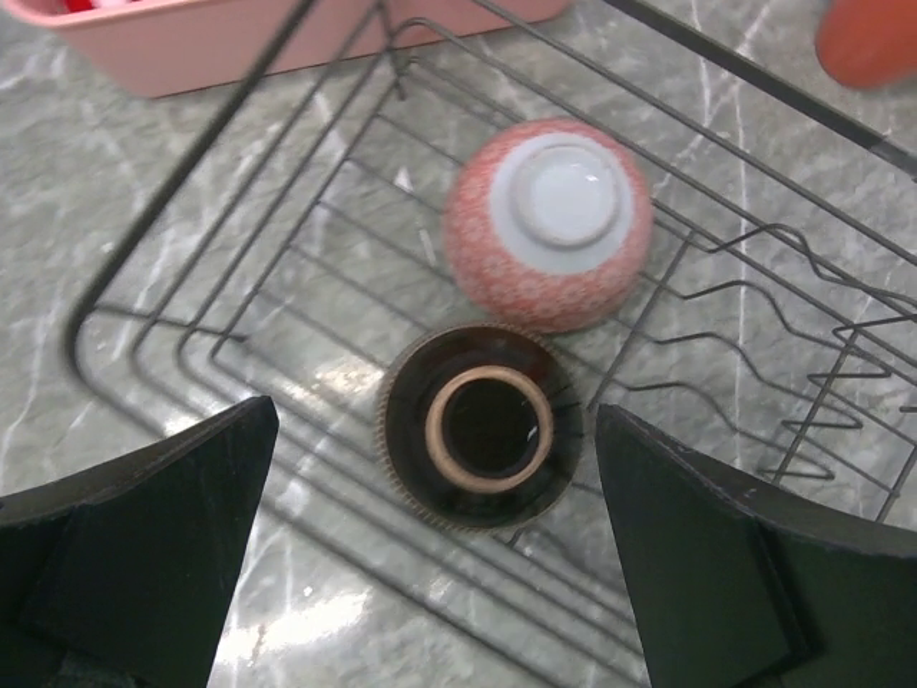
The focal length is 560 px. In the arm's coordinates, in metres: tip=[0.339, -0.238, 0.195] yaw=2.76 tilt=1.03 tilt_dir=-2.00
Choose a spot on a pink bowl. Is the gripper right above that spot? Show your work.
Pink bowl: pixel (549, 208)
Going straight down, the gripper lands at: (429, 420)
Gap right in the image ≈ 0.053 m
Gap up in the image ≈ 0.097 m
Image right, in the arm's axes = (cos(yaw), sin(yaw)) = (cos(2.76), sin(2.76)) = (-0.928, 0.372)
Image up, in the arm's axes = (-sin(yaw), cos(yaw)) = (-0.372, -0.928)
Move = gap right × image right + gap up × image up = 0.053 × (-0.928, 0.372) + 0.097 × (-0.372, -0.928) = (-0.085, -0.070) m
Target = tip + move = (0.339, -0.238) + (-0.085, -0.070) = (0.254, -0.308) m
Length of the move = √((-0.085)² + (-0.070)²) = 0.110 m
Lined up (within 0.02 m)? 0.110 ≥ 0.02, so no
